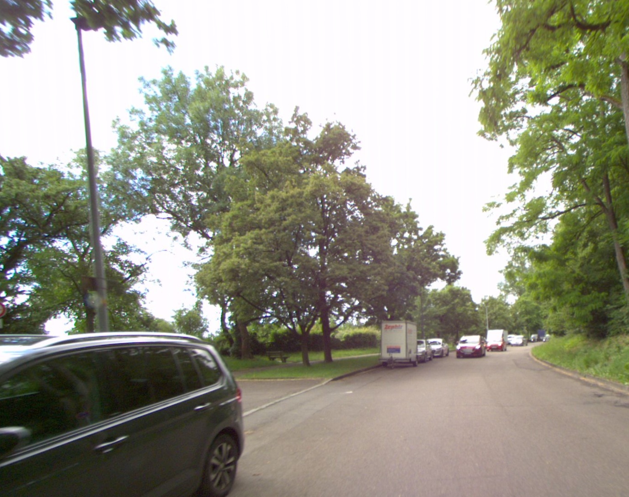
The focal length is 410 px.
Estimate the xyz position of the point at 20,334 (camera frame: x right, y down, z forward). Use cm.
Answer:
(-1345, 446, 2384)

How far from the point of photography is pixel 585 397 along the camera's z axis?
8330mm

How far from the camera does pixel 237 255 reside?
1717 centimetres

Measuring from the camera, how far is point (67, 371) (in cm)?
309

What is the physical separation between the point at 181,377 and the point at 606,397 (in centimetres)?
921

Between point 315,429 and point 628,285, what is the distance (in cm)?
1598

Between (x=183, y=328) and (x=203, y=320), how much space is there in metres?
2.63

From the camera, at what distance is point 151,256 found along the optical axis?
115 feet

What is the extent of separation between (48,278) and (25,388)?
25127 mm

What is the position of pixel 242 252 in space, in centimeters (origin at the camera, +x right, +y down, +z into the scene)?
(-243, 27, 1711)

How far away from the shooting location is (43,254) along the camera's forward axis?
3212cm

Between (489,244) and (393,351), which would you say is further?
(393,351)

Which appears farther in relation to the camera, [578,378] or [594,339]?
[594,339]

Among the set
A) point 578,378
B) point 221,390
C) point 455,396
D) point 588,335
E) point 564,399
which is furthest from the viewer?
point 588,335

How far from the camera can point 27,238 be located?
80.9ft

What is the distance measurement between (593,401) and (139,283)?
31.7 m

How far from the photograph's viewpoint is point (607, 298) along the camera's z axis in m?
16.5

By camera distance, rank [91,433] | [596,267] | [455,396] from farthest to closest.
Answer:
[596,267] > [455,396] > [91,433]

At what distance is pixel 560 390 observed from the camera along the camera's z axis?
931 cm

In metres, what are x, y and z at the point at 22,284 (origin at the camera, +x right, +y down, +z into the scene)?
(-12.71, 2.03, 23.24)

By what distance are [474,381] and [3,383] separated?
12179 millimetres

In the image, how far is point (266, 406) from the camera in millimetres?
10224

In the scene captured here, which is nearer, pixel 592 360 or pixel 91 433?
pixel 91 433
